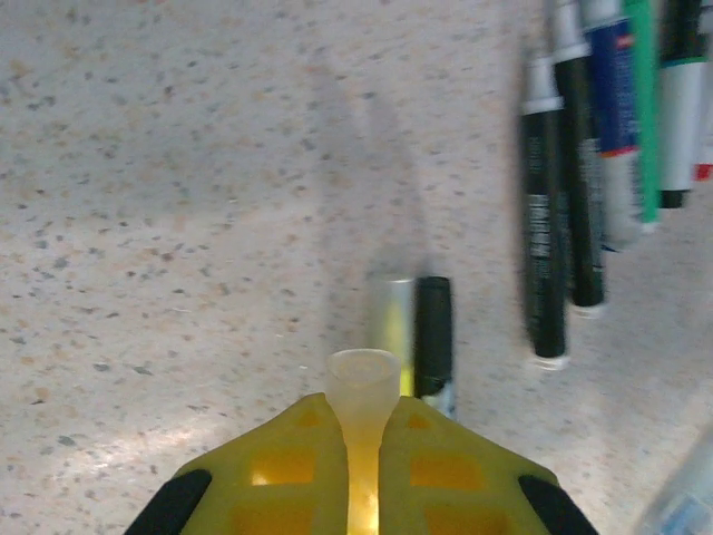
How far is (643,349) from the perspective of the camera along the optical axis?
0.24 metres

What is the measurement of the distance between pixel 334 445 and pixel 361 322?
99 millimetres

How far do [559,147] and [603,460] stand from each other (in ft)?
0.62

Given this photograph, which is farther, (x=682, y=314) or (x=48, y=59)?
(x=682, y=314)

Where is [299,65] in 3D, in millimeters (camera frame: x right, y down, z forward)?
(-19, -65, 140)

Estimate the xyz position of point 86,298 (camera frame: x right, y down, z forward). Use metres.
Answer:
(-0.082, 0.010, 0.131)

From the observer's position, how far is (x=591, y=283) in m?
0.19

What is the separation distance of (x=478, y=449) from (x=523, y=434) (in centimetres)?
17.2

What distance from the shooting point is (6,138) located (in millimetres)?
116

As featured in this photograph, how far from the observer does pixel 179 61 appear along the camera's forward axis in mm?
127

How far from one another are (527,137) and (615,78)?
4.1 cm

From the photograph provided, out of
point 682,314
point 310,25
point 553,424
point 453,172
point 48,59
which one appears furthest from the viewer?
point 682,314

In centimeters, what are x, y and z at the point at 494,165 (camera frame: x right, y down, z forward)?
(5.6, -4.1, 17.7)

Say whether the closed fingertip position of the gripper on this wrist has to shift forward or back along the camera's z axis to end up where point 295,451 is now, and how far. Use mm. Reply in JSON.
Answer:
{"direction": "back", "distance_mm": 23}

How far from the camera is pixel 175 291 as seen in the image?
5.54 inches

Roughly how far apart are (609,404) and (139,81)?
26.9 centimetres

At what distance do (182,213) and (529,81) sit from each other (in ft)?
0.47

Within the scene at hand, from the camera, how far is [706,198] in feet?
0.77

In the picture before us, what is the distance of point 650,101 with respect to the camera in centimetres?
18.2

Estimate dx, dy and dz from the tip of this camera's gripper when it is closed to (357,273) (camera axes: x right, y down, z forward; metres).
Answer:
(-0.001, -0.032, 0.071)

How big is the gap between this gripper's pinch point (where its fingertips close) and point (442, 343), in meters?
0.08

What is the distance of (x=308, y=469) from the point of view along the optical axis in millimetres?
70

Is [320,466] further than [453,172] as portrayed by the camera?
No

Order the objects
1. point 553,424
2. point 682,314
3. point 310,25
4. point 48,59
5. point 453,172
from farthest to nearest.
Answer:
point 682,314 → point 553,424 → point 453,172 → point 310,25 → point 48,59

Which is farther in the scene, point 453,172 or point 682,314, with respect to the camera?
point 682,314

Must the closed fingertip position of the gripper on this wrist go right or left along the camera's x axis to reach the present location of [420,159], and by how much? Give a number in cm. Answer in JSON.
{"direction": "right", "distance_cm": 2.3}

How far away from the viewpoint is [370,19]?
0.14 meters
